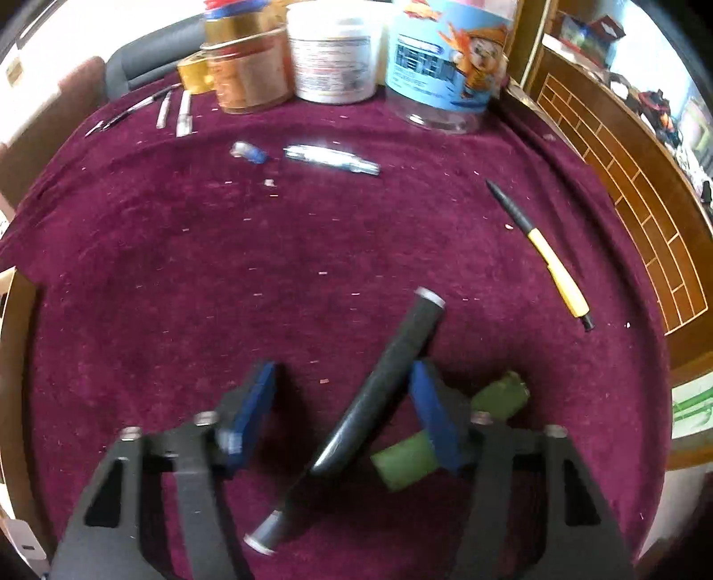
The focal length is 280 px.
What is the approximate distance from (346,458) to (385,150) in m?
0.200

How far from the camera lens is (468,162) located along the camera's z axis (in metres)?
0.185

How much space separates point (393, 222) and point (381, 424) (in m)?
0.111

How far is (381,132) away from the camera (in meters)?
0.198

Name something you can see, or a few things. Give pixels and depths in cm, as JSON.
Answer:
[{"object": "black marker", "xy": [379, 396], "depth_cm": 11.1}, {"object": "green lighter", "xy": [407, 462], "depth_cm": 9.6}]

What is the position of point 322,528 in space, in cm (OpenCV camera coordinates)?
(-0.9, 10.8, 9.1)

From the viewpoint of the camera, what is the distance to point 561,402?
11.2cm

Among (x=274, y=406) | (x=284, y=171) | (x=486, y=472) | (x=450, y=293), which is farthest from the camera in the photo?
(x=284, y=171)

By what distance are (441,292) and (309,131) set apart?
16.4cm

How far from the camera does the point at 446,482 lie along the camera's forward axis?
0.328ft

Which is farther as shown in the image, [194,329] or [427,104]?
[427,104]

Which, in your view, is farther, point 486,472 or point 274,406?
point 274,406

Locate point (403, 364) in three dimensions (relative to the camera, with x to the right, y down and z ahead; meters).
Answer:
(0.028, 0.032, 0.118)

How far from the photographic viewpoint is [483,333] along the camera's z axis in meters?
0.130

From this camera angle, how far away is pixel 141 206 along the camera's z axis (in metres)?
0.169

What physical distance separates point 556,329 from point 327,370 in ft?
0.458

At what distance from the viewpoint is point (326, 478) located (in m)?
0.096

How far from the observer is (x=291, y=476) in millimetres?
103
